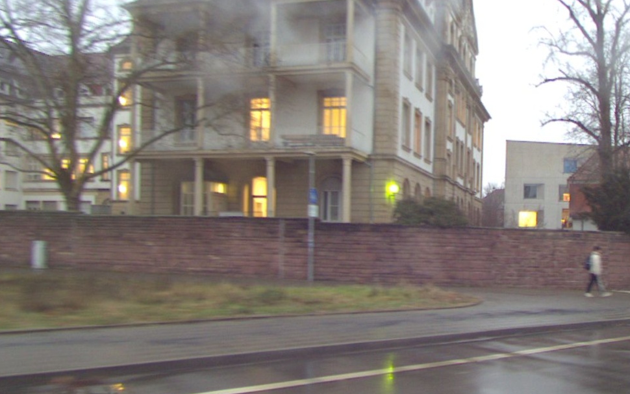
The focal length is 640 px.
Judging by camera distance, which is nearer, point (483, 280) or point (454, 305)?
point (454, 305)

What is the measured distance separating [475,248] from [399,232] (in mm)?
2997

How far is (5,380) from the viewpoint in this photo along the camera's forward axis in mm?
7636

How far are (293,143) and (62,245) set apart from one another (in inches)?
586

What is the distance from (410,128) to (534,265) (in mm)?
17780

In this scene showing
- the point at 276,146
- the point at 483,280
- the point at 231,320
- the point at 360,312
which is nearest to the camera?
the point at 231,320

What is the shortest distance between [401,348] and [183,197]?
2941 cm

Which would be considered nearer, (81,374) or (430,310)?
(81,374)

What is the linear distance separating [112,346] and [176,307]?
11.9 ft

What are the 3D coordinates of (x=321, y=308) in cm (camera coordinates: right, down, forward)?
(16, 230, 1381)

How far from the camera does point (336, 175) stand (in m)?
38.0

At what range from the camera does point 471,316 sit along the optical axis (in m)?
13.7

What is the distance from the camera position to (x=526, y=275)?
23955 millimetres

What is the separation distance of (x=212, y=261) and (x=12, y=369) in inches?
692

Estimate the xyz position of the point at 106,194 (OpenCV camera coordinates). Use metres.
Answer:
(-21.66, -0.17, 71.65)

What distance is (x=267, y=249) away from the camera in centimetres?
2486

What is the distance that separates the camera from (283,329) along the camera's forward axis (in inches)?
443

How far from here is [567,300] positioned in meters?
18.2

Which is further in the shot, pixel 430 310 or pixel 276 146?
pixel 276 146

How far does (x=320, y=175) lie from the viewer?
125ft

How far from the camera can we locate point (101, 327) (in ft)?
36.0

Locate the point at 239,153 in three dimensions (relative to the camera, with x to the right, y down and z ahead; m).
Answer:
(-4.01, -2.30, 36.76)

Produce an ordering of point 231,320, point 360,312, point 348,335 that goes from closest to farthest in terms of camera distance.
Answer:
1. point 348,335
2. point 231,320
3. point 360,312
